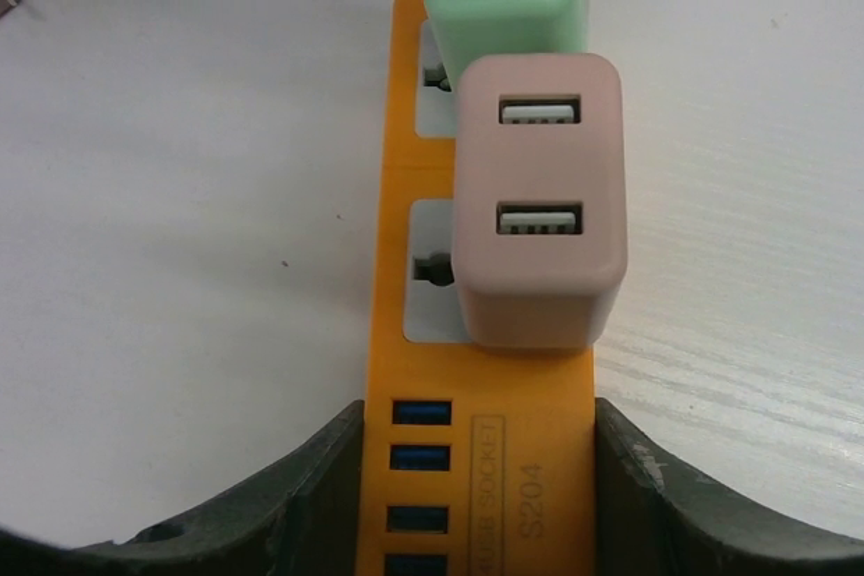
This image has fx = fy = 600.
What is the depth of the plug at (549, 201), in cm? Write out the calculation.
True size ≈ 2.5 cm
Endpoints: (454, 201), (625, 201)
Apparent size = 625 - 454 = 171 px
Depth = focal length × true size / apparent size = 600 × 2.5 / 171 = 8.8 cm
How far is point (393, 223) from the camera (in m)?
0.137
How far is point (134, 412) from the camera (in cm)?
16.6
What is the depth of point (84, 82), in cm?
19.5
